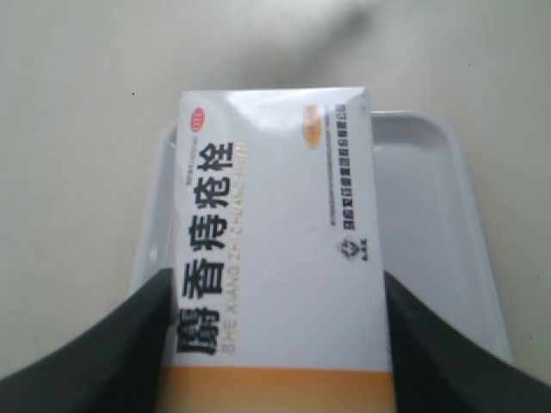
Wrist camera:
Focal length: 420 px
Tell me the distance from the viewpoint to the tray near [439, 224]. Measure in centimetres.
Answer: 25 cm
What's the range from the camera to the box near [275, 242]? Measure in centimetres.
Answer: 10 cm
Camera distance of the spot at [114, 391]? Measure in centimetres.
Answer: 7 cm
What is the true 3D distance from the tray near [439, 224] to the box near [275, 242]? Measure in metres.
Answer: 0.18 m
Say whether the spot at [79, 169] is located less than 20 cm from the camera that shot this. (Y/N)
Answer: N
